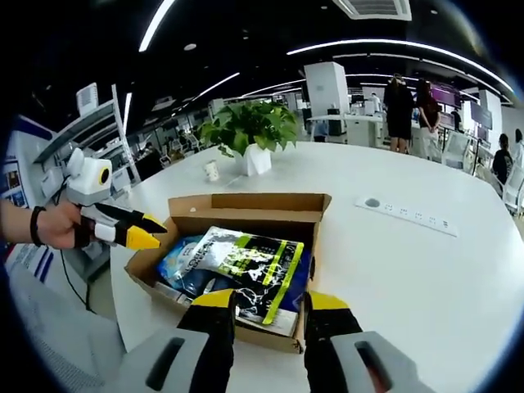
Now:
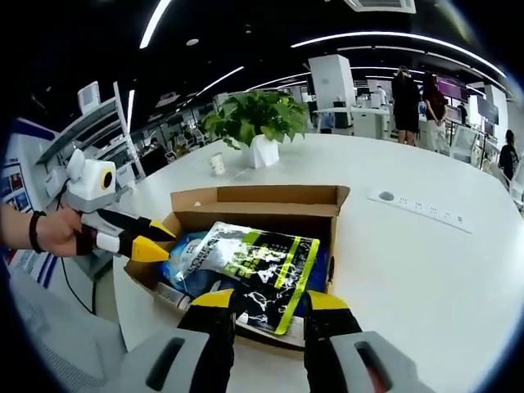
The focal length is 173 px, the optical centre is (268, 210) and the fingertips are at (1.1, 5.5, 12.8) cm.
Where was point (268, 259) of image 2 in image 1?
[258, 260]
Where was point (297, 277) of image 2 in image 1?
[283, 276]
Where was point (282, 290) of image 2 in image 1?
[269, 287]
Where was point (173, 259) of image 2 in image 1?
[170, 260]
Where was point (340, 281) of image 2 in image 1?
[324, 280]
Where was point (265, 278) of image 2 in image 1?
[255, 277]
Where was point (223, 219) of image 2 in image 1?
[218, 224]
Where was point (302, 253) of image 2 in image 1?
[288, 254]
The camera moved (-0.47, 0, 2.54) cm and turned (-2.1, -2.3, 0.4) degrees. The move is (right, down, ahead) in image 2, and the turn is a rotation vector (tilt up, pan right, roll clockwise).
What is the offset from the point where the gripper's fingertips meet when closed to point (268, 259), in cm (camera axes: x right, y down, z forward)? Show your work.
Match in image 1: (258, 260)
Lens distortion: small
With the camera's turn undone = (258, 260) rotated by (2.1, 2.3, -0.4) degrees = (265, 253)
Shift in y = 253 - 259 = -6 px, too small to triangulate
Depth by eye: about 18.7 cm
Right of the camera: about 0.0 cm
Down from the camera: about 5.5 cm
Offset = (right, down, depth) - fingertips = (0.0, 5.5, 18.7) - (1.1, 5.5, 12.8) = (-1.1, 0.0, 5.9) cm
Would the fingertips close on that exact spot? no
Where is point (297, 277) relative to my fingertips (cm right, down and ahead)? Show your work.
Match in image 1: (283, 276)
Lens distortion: small
With the camera's turn undone = (283, 276) rotated by (2.1, 2.3, -0.4) degrees = (290, 269)
Shift in y = 269 - 277 = -8 px, too small to triangulate
Depth by eye: about 16.2 cm
Right of the camera: about 2.9 cm
Down from the camera: about 6.8 cm
Offset = (right, down, depth) - fingertips = (2.9, 6.8, 16.2) - (1.1, 5.5, 12.8) = (1.8, 1.3, 3.4) cm
Would the fingertips close on that exact spot? no
